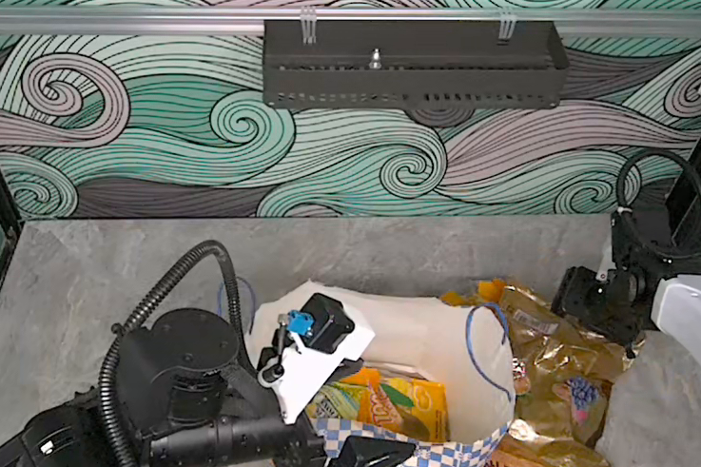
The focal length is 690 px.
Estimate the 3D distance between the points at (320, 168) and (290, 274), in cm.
19.3
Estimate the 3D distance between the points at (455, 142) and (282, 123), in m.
0.297
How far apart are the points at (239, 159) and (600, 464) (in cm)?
72.9
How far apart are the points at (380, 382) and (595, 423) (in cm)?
29.7
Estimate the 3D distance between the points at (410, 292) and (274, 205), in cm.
30.7
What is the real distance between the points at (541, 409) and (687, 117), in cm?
57.9
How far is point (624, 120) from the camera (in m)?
1.150
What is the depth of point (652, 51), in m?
1.046
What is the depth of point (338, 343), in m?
0.486
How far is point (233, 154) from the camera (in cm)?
118.1
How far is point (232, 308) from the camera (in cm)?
55.9
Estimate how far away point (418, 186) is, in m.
1.247
